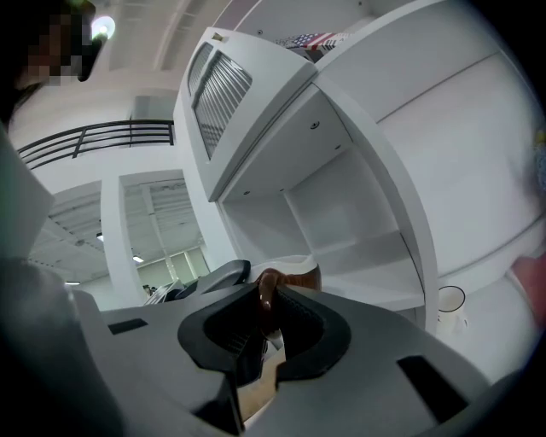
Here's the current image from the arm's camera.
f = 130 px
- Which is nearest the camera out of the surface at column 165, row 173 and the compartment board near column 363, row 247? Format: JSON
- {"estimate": "compartment board near column 363, row 247"}
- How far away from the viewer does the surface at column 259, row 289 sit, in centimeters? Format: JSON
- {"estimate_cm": 9.6}
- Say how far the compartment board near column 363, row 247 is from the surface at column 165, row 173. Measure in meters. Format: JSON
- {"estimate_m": 2.009}
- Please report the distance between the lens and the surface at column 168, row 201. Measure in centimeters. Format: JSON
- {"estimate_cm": 201.0}
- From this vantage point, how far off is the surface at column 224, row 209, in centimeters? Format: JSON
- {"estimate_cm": 26.7}
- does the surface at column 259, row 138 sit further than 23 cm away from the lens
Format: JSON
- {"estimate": false}
